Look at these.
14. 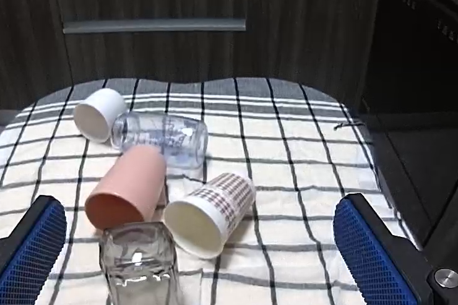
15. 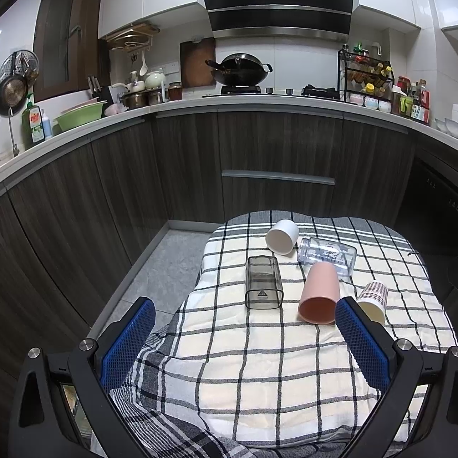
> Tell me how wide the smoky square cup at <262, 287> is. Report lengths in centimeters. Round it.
8 centimeters
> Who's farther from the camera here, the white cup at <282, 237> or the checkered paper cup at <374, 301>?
the white cup
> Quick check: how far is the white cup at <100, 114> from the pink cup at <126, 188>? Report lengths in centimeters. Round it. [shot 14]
18 centimeters
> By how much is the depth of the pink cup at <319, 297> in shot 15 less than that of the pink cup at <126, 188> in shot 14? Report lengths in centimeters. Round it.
6 centimeters
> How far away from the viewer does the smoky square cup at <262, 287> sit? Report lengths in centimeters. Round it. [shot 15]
44 centimeters
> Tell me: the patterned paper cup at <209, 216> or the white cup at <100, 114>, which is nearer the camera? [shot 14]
the patterned paper cup
